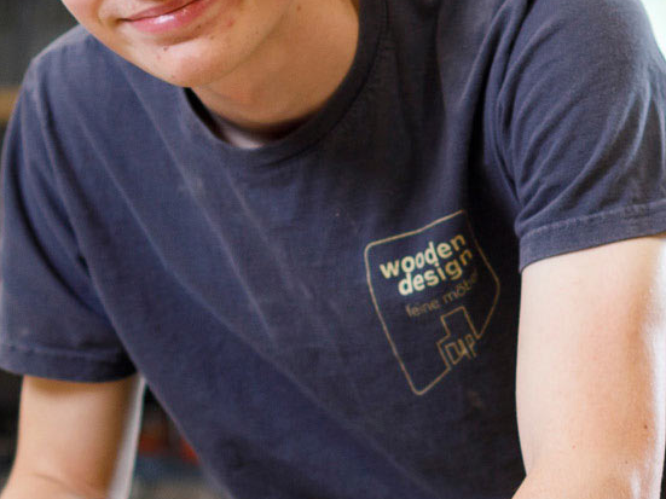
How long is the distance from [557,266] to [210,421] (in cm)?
37

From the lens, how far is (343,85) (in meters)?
1.42

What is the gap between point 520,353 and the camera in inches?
51.6

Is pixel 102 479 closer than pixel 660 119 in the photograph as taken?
No

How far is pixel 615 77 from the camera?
4.25 ft

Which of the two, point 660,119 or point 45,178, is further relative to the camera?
point 45,178

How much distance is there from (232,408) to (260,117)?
0.22m

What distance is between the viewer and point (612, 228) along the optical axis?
1.25 m

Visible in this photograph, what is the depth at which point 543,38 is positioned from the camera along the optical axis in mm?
1333

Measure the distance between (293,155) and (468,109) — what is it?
0.13 meters

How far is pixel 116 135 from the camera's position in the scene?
154cm

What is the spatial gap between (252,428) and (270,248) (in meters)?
0.15

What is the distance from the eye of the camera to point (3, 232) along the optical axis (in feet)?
5.37

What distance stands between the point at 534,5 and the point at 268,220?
0.23 meters

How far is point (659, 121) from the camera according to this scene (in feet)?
4.26

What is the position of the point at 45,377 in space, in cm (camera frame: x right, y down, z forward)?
(-21, 9, 161)

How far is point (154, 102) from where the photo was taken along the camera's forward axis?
59.3 inches

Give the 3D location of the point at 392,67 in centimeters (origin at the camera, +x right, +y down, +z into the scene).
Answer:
(4, -12, 143)

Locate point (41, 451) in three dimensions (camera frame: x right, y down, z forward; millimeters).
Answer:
(-215, 149, 1628)

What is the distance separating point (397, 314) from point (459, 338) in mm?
44
